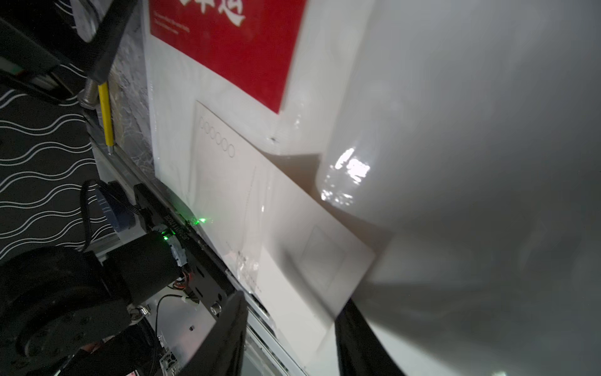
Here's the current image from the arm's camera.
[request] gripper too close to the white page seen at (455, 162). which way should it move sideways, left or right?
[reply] Left
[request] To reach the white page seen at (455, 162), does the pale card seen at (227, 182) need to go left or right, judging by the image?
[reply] Right
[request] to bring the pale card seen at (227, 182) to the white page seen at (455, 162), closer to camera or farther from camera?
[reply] Closer
